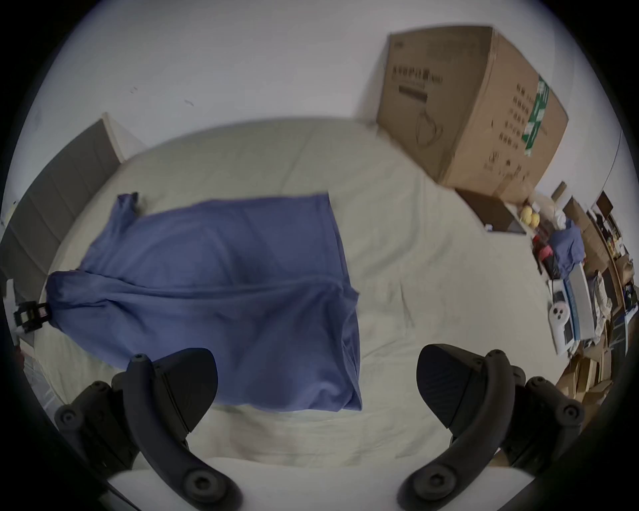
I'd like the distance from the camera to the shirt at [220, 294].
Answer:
215 mm
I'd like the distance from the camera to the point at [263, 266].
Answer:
244 mm
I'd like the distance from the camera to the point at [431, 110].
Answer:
377 mm
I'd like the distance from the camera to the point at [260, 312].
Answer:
212 mm
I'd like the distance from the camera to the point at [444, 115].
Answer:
334 mm
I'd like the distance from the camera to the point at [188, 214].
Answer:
284 mm
